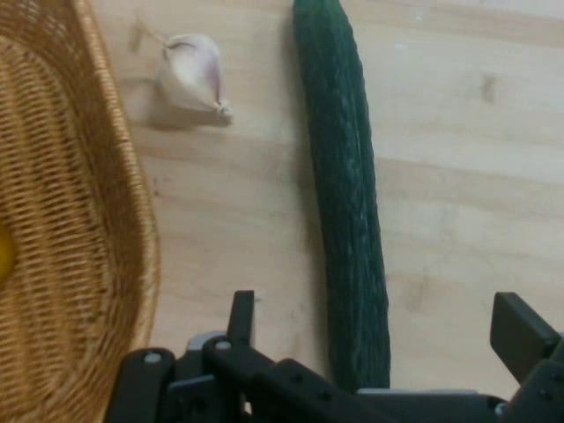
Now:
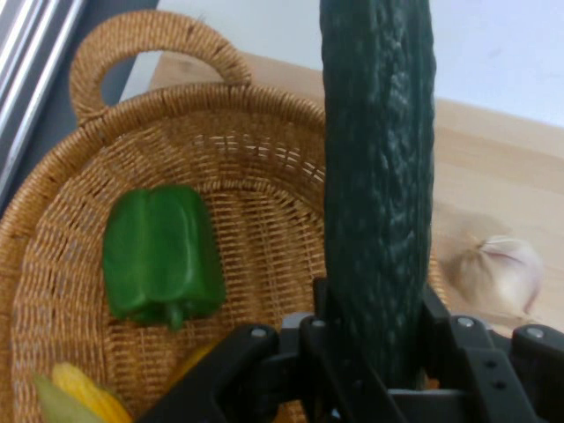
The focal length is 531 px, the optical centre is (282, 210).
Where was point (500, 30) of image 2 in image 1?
out of view
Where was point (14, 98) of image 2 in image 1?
out of view
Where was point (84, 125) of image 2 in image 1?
out of view
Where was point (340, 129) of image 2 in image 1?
out of view
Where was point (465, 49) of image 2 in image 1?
out of view
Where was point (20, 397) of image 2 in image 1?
out of view
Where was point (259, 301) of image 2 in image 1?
out of view
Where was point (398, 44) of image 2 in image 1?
out of view
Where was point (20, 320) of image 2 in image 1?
out of view
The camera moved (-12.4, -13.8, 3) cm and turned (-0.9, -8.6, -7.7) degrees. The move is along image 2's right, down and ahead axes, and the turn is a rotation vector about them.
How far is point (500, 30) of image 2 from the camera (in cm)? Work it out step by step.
Same point in image 1: out of view, so can't triangulate
Depth by eye ~ 36.9 cm
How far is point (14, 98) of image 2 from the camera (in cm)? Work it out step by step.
Same point in image 1: out of view, so can't triangulate
Depth by eye ~ 37.9 cm
